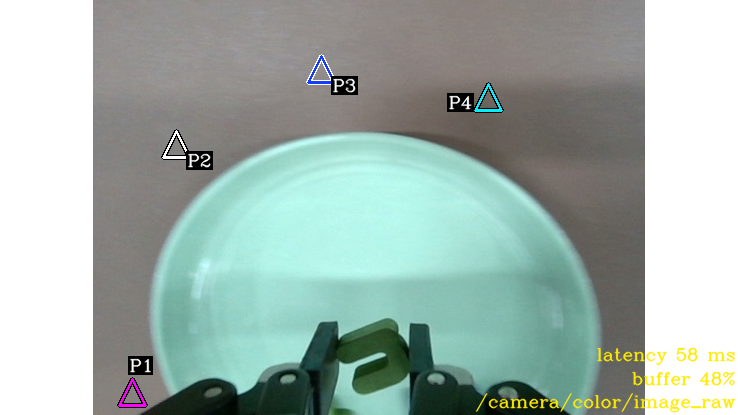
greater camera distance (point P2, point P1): Point P1.
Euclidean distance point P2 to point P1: 15.0 cm.
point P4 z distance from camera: 17.5 cm.
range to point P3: 18.1 cm.
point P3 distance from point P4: 7.3 cm.
